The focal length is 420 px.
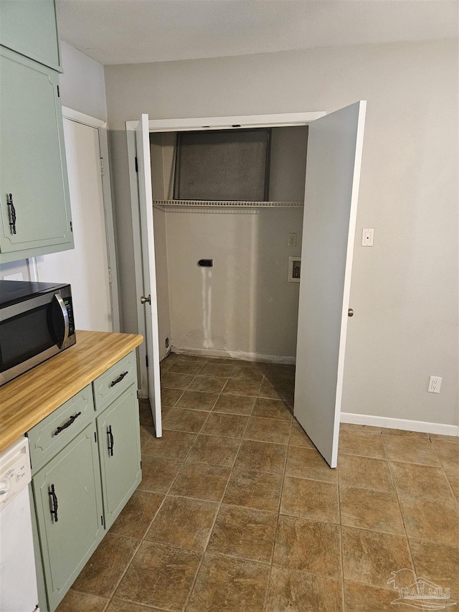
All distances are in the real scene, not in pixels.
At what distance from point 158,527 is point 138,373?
1.55 metres

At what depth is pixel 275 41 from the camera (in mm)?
2557

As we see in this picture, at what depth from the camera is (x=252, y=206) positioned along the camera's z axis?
12.8ft

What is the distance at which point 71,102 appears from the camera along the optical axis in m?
2.67

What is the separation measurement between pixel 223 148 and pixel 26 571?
3.42m

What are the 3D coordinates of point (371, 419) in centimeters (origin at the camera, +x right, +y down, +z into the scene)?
(106, 85, 312)

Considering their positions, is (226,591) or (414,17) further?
(414,17)

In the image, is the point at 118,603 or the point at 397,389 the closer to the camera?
the point at 118,603

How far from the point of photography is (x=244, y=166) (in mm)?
3820

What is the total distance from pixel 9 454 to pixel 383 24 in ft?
8.96

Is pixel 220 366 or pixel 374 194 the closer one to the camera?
pixel 374 194

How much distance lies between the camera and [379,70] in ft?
8.58

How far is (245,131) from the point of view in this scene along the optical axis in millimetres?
3742

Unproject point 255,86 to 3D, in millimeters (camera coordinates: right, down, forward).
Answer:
(177, -1484, 2824)

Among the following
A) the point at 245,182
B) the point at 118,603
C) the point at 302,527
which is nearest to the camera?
the point at 118,603

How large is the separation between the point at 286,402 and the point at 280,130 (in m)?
2.40

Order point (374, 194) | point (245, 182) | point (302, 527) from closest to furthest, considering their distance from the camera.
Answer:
point (302, 527) < point (374, 194) < point (245, 182)

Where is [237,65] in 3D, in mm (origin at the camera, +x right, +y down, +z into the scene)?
(56, -1621, 2818)

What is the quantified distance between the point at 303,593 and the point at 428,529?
80cm

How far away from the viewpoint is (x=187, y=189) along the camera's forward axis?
3.98m

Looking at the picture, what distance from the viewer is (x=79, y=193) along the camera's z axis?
2.83m

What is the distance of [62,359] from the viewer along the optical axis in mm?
1893

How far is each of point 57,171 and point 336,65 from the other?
1884 millimetres
